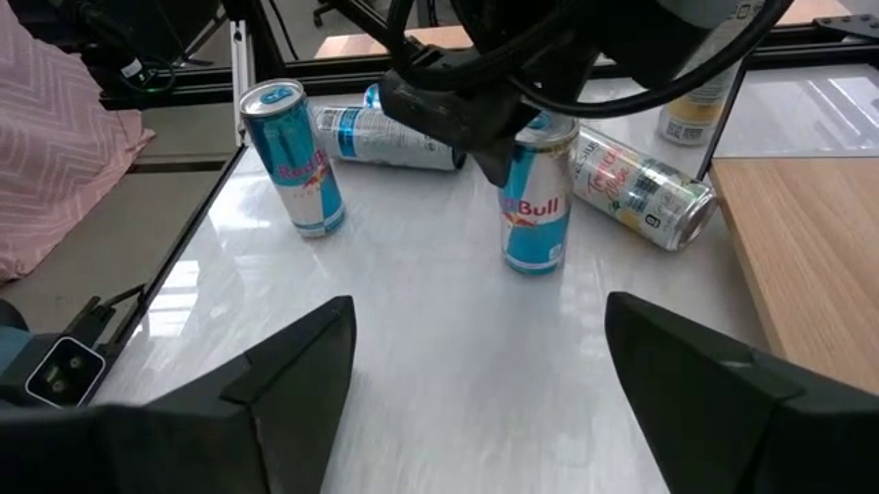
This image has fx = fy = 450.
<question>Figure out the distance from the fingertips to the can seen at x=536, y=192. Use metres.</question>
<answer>0.199 m</answer>
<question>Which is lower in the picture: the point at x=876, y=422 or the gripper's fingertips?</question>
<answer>The point at x=876, y=422</answer>
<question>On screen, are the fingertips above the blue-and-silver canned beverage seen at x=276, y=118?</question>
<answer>No</answer>
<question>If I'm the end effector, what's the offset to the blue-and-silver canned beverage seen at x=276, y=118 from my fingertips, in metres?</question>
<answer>Left 0.131 m; up 0.027 m; forward 0.246 m</answer>
